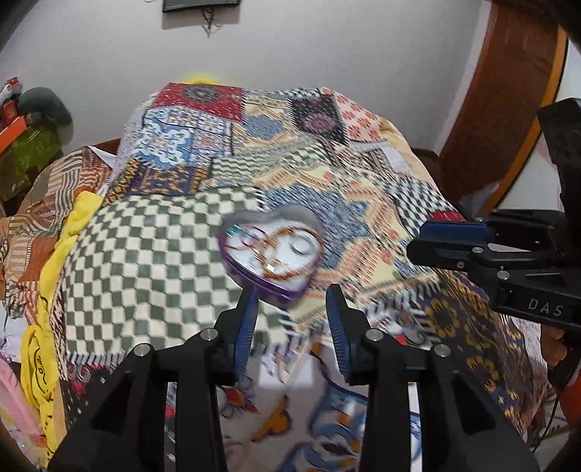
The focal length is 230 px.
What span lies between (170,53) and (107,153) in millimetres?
717

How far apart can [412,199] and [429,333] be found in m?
0.23

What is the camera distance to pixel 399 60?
1.13 meters

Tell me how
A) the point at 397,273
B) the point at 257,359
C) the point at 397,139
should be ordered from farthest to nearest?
the point at 397,139, the point at 397,273, the point at 257,359

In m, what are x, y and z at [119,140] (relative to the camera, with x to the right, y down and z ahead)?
(-0.618, -0.342, 0.609)

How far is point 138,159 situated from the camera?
0.31 m

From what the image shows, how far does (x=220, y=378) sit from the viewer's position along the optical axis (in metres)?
0.07

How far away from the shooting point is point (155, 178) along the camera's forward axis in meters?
0.29

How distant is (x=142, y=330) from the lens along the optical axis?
149mm

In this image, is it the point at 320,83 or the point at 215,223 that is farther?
the point at 320,83

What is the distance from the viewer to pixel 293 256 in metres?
0.21

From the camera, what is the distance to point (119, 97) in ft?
2.88

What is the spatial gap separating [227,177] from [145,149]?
182 mm

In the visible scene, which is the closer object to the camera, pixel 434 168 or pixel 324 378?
pixel 324 378

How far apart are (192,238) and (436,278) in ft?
0.87

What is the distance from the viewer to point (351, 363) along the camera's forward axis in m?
0.07

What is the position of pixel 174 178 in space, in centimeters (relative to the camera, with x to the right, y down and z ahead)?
(-17.2, -8.5, 30.5)

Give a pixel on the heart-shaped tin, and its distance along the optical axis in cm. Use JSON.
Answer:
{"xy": [270, 250], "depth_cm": 21.2}
